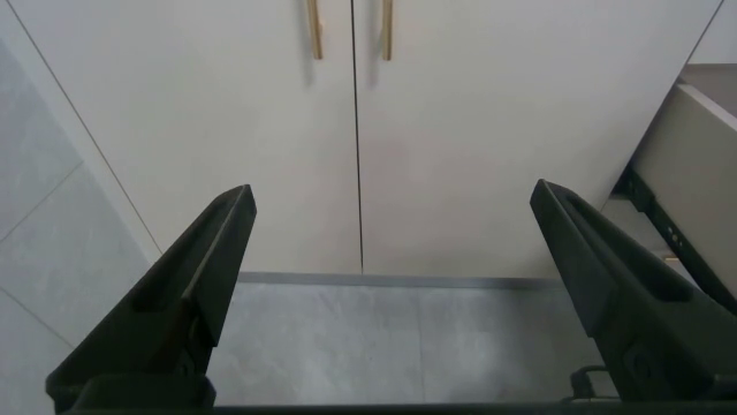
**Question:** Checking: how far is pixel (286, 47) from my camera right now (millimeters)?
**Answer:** 442 millimetres

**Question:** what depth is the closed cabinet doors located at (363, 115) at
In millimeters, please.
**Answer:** 503 millimetres

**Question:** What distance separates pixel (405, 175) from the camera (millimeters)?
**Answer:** 575 millimetres

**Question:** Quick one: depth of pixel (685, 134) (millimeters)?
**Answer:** 469 millimetres

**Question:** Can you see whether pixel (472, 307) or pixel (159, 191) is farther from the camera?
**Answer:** Pixel (472, 307)

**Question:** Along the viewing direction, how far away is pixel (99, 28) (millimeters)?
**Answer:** 430 millimetres

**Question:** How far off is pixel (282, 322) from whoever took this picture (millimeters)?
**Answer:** 764 millimetres

